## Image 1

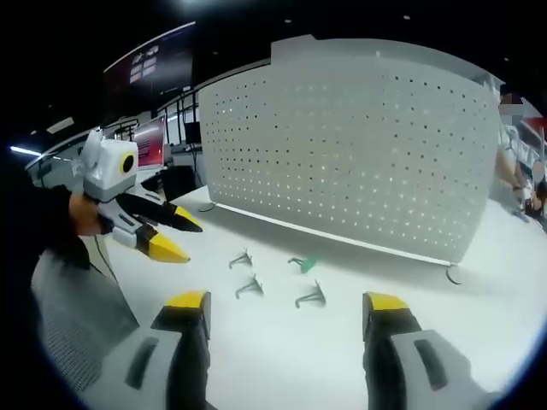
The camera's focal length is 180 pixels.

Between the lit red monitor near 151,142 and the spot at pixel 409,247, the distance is 1.023 m.
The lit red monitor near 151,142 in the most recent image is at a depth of 0.636 m.
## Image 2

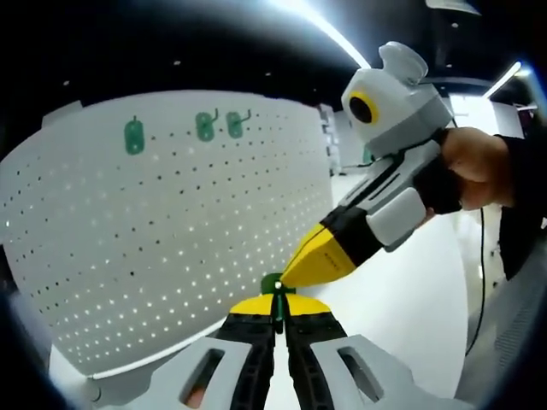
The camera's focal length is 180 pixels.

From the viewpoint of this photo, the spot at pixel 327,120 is 3.948 m away.
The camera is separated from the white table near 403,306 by 0.211 m.
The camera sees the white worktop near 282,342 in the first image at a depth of 0.184 m.
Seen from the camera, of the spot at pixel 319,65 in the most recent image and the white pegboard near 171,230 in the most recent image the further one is the spot at pixel 319,65 in the most recent image.
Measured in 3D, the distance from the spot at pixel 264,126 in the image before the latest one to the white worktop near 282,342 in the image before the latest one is 0.390 m.
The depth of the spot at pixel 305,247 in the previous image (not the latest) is 0.364 m.
